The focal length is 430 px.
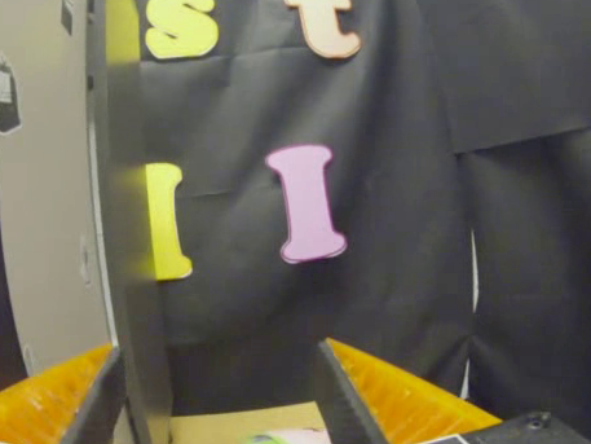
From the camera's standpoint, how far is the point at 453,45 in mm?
952

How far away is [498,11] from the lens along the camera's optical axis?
780 millimetres

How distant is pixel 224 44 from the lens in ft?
3.203

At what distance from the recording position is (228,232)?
971 mm

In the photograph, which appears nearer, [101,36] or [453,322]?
[101,36]

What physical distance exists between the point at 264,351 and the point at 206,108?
709 mm

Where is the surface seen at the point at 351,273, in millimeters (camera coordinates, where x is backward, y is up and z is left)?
(-1025, -147, -142)

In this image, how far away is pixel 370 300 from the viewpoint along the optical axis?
3.399 feet

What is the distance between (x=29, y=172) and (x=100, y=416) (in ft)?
0.729

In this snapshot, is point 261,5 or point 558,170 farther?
point 261,5

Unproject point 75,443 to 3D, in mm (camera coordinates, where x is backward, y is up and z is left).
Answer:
(-82, -67, 52)

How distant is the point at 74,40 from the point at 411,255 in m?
0.927

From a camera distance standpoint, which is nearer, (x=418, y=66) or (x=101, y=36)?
(x=101, y=36)

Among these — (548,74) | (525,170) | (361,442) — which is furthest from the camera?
(525,170)

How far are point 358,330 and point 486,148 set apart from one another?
606 mm

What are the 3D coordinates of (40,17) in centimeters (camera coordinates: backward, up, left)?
(-25.6, 19.4, 20.5)

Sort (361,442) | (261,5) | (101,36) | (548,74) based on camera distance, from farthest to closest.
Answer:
(261,5) > (548,74) > (101,36) > (361,442)

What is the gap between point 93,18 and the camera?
0.384 m

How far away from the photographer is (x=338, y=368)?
13.3 centimetres

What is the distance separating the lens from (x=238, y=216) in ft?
3.202

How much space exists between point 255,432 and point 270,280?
0.409 m

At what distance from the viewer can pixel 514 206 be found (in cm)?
90.3

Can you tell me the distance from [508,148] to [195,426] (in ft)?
3.291
